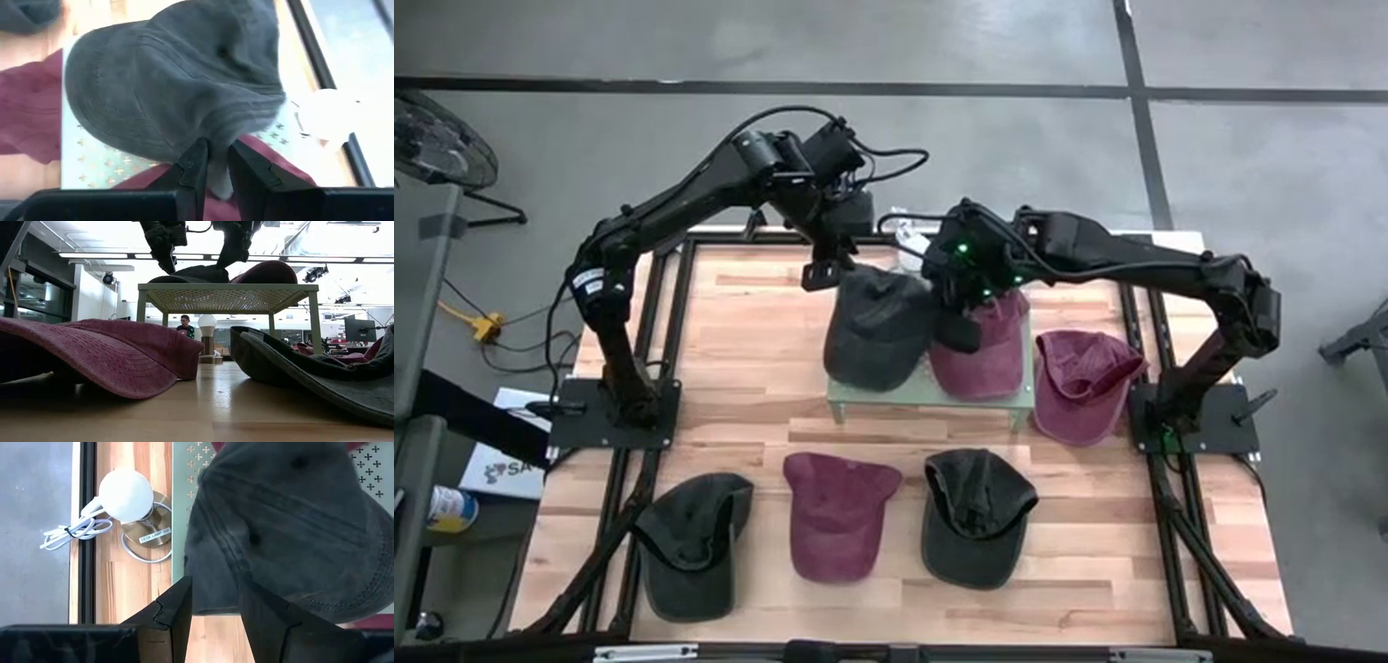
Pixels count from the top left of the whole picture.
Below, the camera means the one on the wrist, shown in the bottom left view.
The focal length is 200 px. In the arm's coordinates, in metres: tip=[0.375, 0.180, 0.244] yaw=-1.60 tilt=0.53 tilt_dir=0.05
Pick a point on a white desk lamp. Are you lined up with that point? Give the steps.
White desk lamp: pixel (128, 497)
Going straight down, the gripper lands at: (215, 589)
Error right in the picture ~ -0.089 m
Error up in the picture ~ 0.096 m
Picture right, in the arm's axes = (cos(yaw), sin(yaw)) = (cos(-1.60), sin(-1.60)) = (-0.029, -1.000)
Picture up, in the arm's axes = (-sin(yaw), cos(yaw)) = (1.000, -0.029)
Move = error right * picture right + error up * picture up = -0.089 * (-0.029, -1.000) + 0.096 * (1.000, -0.029) = (0.099, 0.086) m
Goal = tip + move = (0.375, 0.180) + (0.099, 0.086) = (0.474, 0.266) m
Length of the move = sqrt(0.099**2 + 0.086**2) = 0.131 m
Lined up (within 0.02 m)? 0.131 >= 0.02, so no
